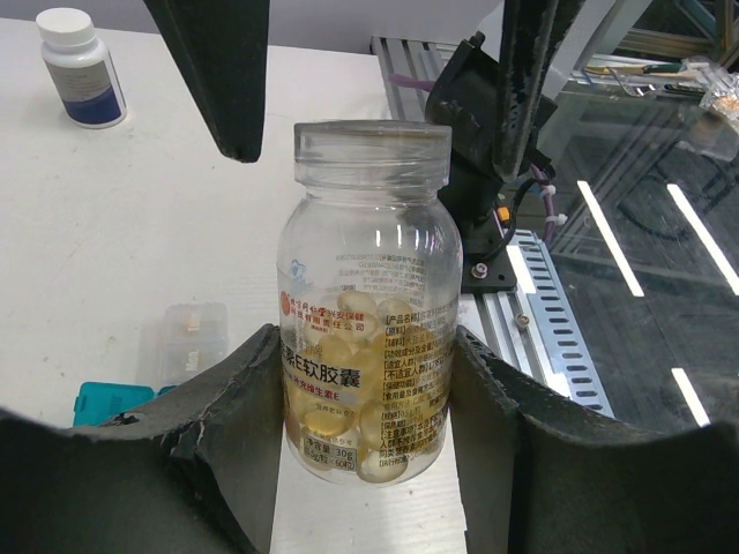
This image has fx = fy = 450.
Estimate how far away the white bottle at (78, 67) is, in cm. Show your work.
Physical size: about 5.1 cm
Edges: (52, 79), (108, 55)
Size in the image = sqrt((108 - 52)^2 + (79 - 55)^2) = 61 px
Depth = focal length * physical size / size in the image = 450 * 5.1 / 61 = 37.6 cm
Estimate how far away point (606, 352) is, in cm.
37.2
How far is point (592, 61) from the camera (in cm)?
66.5
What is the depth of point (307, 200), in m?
0.11
